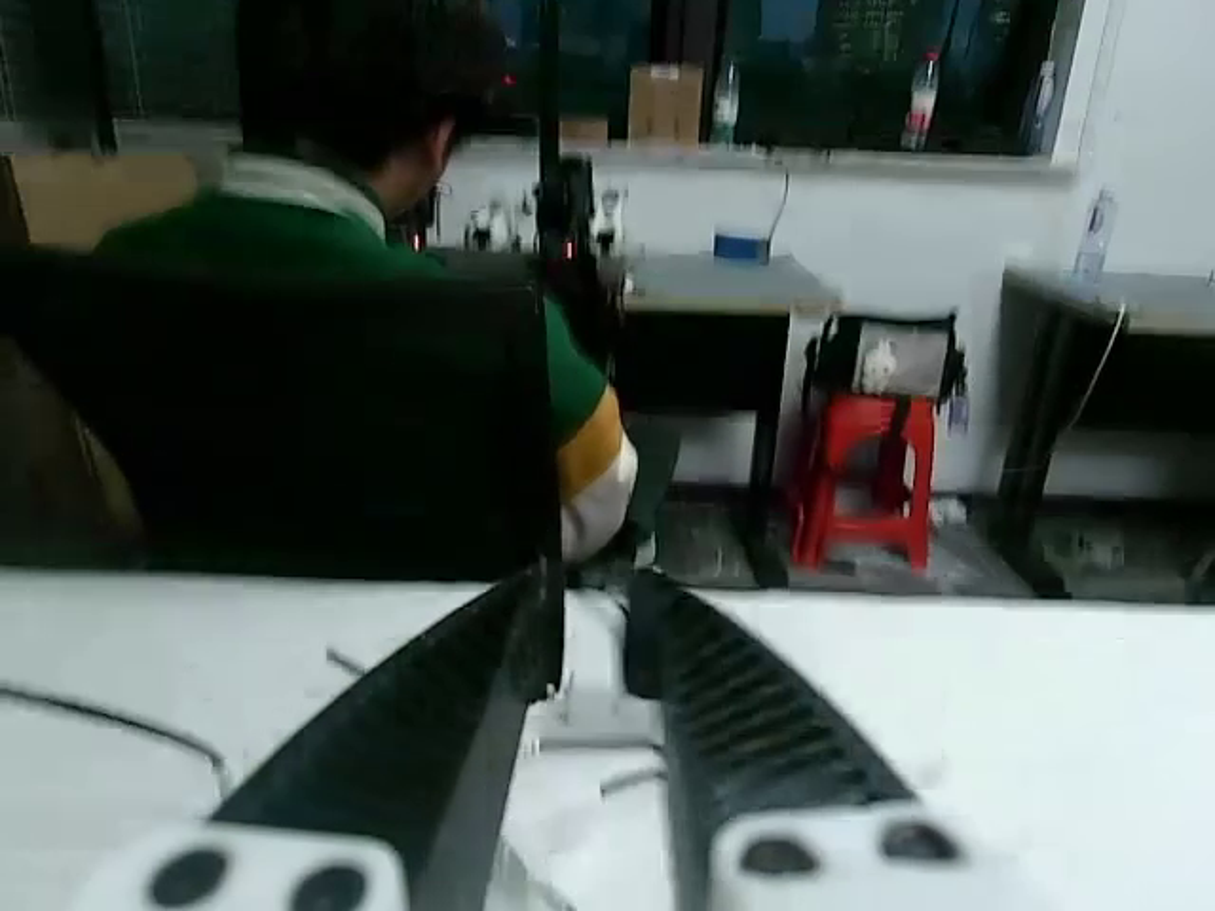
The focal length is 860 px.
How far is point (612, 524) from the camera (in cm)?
75.6
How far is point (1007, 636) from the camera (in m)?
0.515
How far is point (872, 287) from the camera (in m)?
2.014
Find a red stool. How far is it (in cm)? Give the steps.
Location: (855, 418)
Edge pixels: (801, 480), (928, 486)
Span in pixels = √((928 - 801)² + (486 - 480)²) = 127 px
True span ≈ 26.7 cm
Distance from the camera = focal length · true span / span in pixels = 860 · 26.7 / 127 = 180.8 cm
